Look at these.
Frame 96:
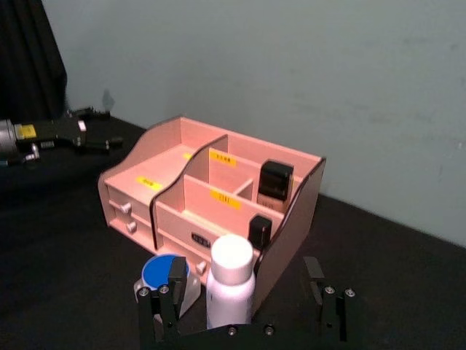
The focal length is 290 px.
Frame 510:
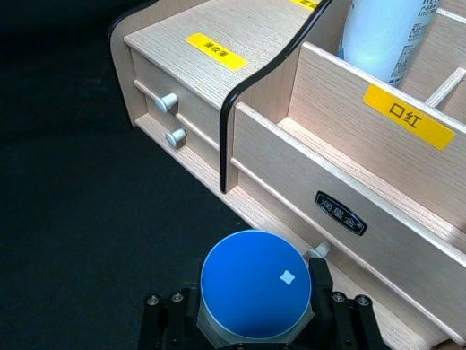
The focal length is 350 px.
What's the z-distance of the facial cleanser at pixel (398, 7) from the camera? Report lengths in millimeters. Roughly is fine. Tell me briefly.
About 167 millimetres.
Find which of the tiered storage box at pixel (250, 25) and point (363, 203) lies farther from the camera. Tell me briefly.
The tiered storage box at pixel (250, 25) is deeper.
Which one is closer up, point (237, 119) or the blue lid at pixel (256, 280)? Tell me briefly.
The closer one is the blue lid at pixel (256, 280).
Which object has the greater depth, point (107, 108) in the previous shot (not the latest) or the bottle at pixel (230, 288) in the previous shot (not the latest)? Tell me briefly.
Point (107, 108) in the previous shot (not the latest).
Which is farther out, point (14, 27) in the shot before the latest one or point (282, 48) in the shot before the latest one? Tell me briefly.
Point (14, 27) in the shot before the latest one, I'd say.
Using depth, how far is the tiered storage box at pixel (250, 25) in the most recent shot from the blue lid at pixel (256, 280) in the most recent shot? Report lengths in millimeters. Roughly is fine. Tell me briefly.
That's roughly 185 millimetres.
